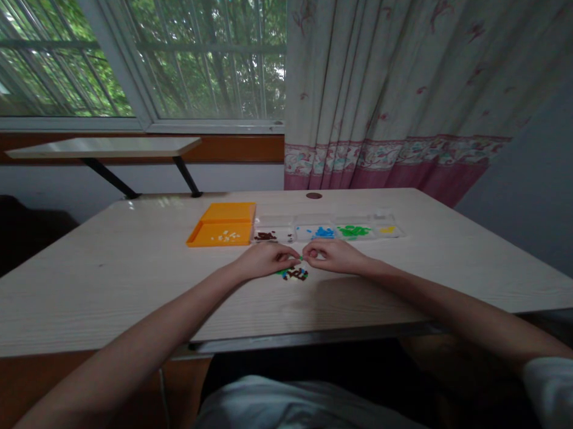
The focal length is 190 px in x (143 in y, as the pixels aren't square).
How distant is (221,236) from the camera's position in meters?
0.427

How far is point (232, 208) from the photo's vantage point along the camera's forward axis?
20.61 inches

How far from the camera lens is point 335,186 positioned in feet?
2.708

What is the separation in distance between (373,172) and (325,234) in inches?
21.63

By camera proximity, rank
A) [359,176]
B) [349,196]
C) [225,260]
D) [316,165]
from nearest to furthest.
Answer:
[225,260] < [349,196] < [316,165] < [359,176]

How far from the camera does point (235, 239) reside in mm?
422

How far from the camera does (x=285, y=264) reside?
32.5 cm

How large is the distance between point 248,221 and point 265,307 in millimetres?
258

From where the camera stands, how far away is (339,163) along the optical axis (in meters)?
0.733

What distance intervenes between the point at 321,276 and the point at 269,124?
0.762 metres

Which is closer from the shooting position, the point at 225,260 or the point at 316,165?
the point at 225,260

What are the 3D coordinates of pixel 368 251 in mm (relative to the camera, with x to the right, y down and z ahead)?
(171, 104, 391)

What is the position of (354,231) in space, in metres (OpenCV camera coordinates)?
(0.163, 0.053, 0.445)

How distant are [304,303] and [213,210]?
1.226ft

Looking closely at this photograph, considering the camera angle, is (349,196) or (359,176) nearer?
(349,196)

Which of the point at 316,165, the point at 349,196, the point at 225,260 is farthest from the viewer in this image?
the point at 316,165

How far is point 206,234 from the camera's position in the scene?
431 mm

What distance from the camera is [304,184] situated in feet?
2.623

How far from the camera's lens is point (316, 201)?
57.7 cm

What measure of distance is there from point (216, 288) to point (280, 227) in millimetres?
225

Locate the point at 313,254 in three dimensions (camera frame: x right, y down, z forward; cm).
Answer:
(5.1, 9.9, 34.9)

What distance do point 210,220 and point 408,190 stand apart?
25.71 inches
